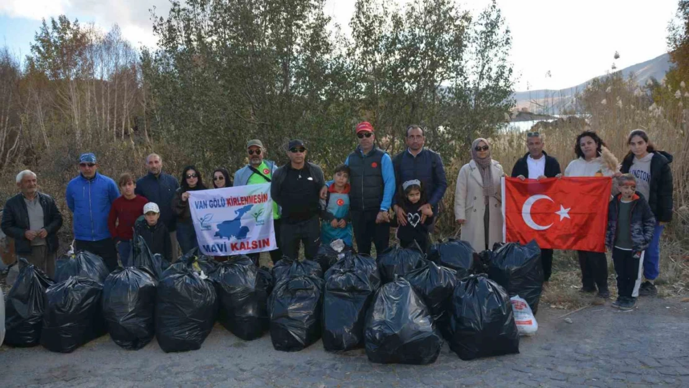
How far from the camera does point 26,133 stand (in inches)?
713

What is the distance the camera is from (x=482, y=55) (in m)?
8.61

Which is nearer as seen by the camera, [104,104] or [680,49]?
[680,49]

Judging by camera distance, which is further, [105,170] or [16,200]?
[105,170]

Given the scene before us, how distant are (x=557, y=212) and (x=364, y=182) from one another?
7.40ft

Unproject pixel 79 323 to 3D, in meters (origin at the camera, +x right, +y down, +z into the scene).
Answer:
(-2.38, 1.17, 4.70)

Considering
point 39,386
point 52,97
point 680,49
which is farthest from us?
point 52,97

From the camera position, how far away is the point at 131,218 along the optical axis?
19.4ft

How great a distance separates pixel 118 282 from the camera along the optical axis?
4730 mm

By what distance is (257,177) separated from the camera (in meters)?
6.36

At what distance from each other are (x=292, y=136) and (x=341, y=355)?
452 cm

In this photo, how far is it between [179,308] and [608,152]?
4.75 meters

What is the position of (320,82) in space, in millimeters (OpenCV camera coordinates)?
(-375, -1755, 8211)

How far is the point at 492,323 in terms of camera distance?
13.9 ft

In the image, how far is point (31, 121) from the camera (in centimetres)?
2175

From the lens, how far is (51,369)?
14.4 ft

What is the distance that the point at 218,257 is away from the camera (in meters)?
6.66

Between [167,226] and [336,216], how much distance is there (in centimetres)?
207

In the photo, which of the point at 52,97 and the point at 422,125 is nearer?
the point at 422,125

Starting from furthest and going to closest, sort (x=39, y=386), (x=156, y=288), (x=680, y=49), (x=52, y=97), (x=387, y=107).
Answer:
1. (x=52, y=97)
2. (x=680, y=49)
3. (x=387, y=107)
4. (x=156, y=288)
5. (x=39, y=386)

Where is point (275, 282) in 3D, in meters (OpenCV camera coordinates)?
(-0.70, 0.90, 5.30)

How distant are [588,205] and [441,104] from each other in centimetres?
338

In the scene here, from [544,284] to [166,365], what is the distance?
4.36 meters
